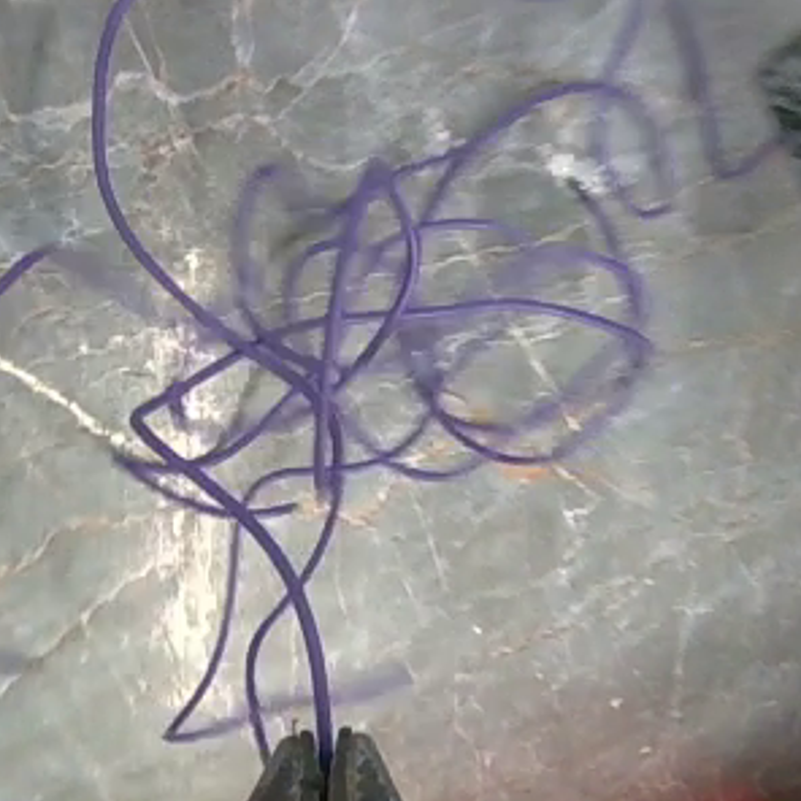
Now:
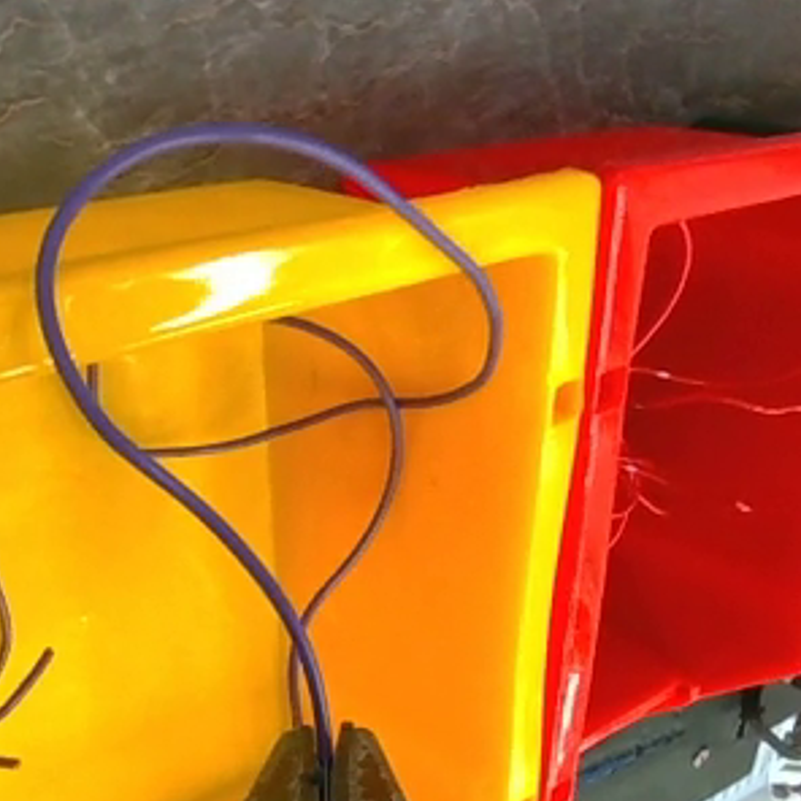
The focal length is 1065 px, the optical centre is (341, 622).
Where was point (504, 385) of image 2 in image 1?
out of view
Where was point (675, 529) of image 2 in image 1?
out of view
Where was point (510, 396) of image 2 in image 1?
out of view
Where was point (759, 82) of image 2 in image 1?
out of view
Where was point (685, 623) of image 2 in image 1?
out of view
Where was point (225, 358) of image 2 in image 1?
out of view
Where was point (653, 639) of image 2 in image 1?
out of view
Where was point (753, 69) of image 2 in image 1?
out of view
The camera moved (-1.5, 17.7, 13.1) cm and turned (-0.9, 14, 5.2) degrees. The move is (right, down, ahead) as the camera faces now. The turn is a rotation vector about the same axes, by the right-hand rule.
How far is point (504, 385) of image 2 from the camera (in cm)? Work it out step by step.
Same point in image 1: out of view, so can't triangulate
Depth by eye ≈ 17.3 cm
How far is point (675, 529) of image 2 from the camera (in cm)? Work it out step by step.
Same point in image 1: out of view, so can't triangulate
Depth by eye ≈ 30.2 cm
